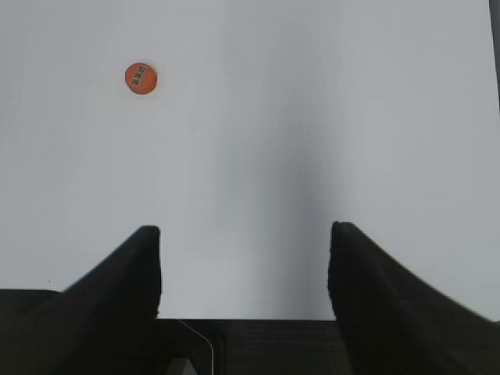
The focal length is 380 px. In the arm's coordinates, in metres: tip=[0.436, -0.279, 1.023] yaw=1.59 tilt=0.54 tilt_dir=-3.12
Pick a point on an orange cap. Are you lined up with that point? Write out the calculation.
Orange cap: at (141, 78)
Going straight down, the gripper lands at: (244, 228)
Offset right in the image: about -0.098 m
Offset up in the image: about 0.147 m
Image right, in the arm's axes = (cos(yaw), sin(yaw)) = (cos(1.59), sin(1.59)) = (-0.019, 1.000)
Image up, in the arm's axes = (-sin(yaw), cos(yaw)) = (-1.000, -0.019)
Move = offset right * image right + offset up * image up = -0.098 * (-0.019, 1.000) + 0.147 * (-1.000, -0.019) = (-0.145, -0.101) m
New position = tip + move = (0.436, -0.279) + (-0.145, -0.101) = (0.291, -0.380) m
Length of the move = sqrt((-0.145)^2 + (-0.101)^2) = 0.177 m
Lined up (within 0.02 m)? 0.177 >= 0.02, so no
